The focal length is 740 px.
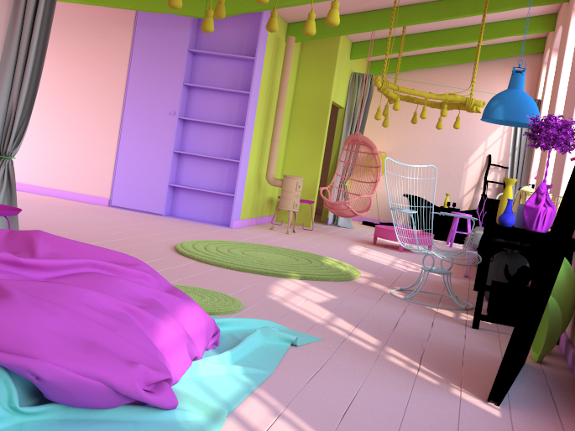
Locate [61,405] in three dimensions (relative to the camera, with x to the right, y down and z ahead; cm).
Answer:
(-84, 71, 282)

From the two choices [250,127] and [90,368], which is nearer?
[90,368]

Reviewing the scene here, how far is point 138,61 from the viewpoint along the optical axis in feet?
34.2

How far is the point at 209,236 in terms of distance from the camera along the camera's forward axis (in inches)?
356

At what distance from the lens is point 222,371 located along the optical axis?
11.9ft

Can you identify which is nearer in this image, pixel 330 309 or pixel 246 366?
pixel 246 366

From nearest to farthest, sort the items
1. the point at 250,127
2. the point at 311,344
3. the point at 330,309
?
the point at 311,344 → the point at 330,309 → the point at 250,127

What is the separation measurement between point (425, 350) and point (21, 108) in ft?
11.5

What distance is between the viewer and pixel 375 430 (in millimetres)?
3173

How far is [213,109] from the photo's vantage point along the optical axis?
10.5 metres

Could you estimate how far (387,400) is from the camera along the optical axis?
11.9 feet

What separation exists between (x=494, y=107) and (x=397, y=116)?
8.60 metres

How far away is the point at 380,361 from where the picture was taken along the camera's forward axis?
14.2 feet

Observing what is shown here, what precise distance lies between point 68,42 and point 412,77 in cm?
702

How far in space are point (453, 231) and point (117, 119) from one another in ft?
19.1

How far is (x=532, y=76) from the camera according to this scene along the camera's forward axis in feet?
46.9

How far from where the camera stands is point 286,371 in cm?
386

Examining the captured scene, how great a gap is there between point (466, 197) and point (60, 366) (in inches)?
505

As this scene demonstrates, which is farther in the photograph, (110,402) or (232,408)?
(232,408)

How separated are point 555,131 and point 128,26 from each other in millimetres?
6790

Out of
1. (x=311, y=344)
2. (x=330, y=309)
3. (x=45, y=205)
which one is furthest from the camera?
(x=45, y=205)

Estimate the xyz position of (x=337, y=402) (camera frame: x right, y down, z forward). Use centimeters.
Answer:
(23, 87, 346)

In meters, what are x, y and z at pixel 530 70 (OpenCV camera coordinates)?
(4.74, -2.84, 14.30)
